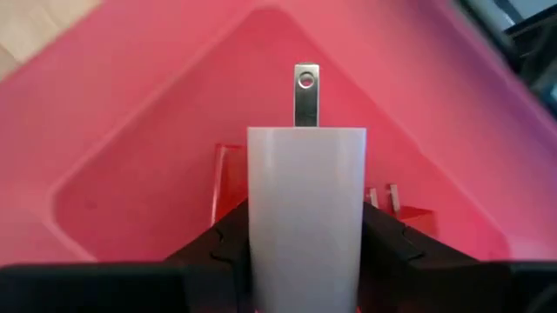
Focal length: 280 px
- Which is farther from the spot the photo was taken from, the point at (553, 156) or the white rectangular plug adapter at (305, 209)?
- Looks like the point at (553, 156).
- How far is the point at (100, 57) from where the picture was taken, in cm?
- The camera is 14.4cm from the point at (100, 57).
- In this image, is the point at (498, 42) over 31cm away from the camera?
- Nope
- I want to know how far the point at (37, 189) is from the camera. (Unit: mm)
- It's 134mm away.
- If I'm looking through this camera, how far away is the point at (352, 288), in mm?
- The camera is 71mm from the point at (352, 288).
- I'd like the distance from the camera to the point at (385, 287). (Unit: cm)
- 6.9cm, roughly.
